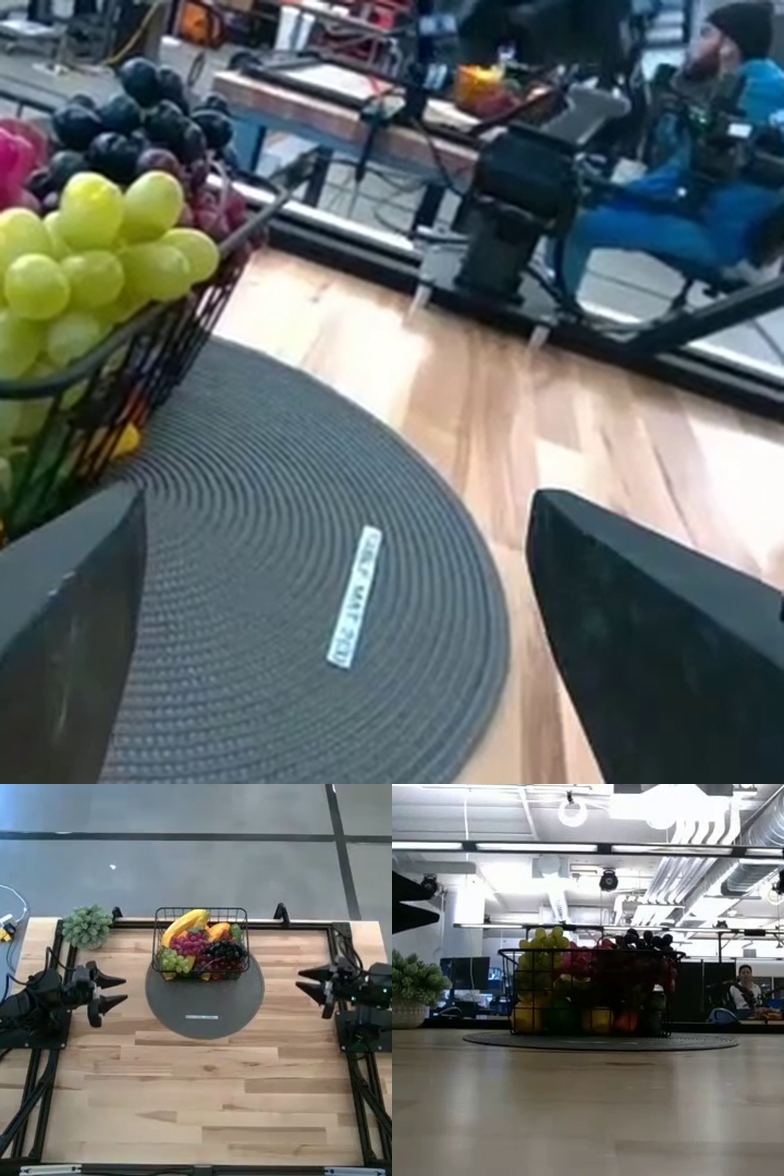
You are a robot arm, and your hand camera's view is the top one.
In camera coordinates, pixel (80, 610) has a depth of 8 cm.
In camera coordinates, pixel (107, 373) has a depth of 24 cm.
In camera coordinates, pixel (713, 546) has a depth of 51 cm.
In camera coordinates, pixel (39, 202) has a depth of 27 cm.
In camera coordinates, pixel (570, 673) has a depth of 10 cm.
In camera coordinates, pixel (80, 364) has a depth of 20 cm.
